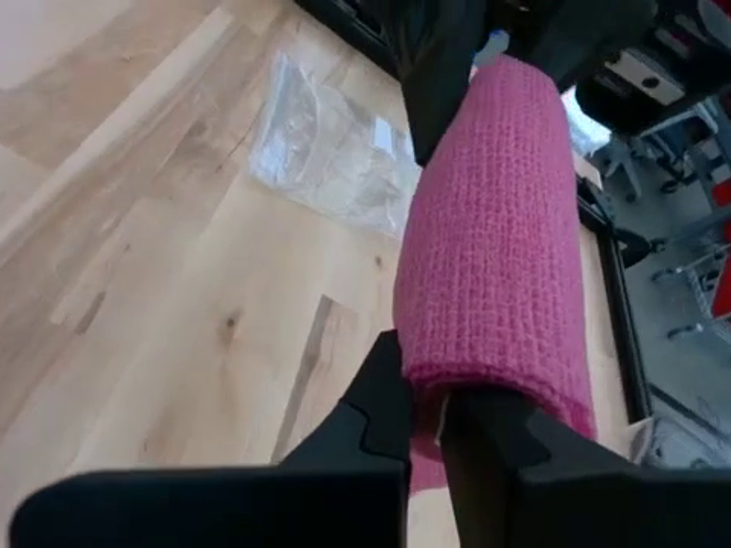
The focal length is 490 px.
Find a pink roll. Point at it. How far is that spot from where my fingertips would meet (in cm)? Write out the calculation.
Where the fingertips would meet: at (423, 358), depth ≈ 10.9 cm
Pink roll: at (489, 276), depth ≈ 9.2 cm
Ahead = object depth − fingertip depth = 9.2 − 10.9 = -1.7 cm
Right of the fingertips ≈ 1.1 cm
Down from the fingertips ≈ -1.8 cm
Distance = √(ahead² + right² + down²) = √((-1.7)² + 1.1² + (-1.8)²) = 2.7 cm
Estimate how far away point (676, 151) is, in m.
3.252
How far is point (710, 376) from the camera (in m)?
2.655
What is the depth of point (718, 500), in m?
0.035
